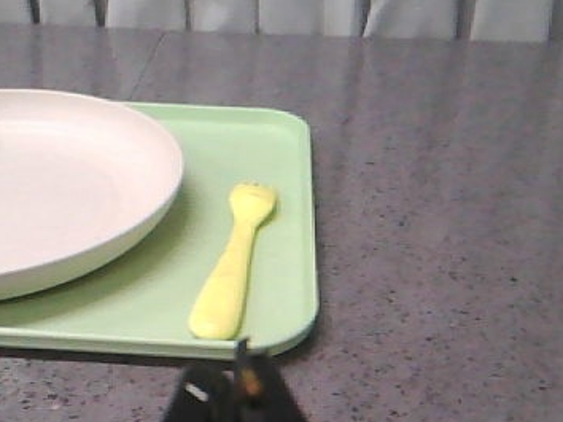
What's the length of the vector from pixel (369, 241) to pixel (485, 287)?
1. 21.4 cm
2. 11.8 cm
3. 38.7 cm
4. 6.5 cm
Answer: 4.
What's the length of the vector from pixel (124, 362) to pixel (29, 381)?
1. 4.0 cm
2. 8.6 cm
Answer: 1.
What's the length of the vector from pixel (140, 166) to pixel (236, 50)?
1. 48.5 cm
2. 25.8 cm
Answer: 2.
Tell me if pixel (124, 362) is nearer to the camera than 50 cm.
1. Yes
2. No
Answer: 1.
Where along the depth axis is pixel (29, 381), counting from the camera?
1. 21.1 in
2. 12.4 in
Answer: 2.
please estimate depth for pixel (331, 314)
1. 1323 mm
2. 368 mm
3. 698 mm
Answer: 2.
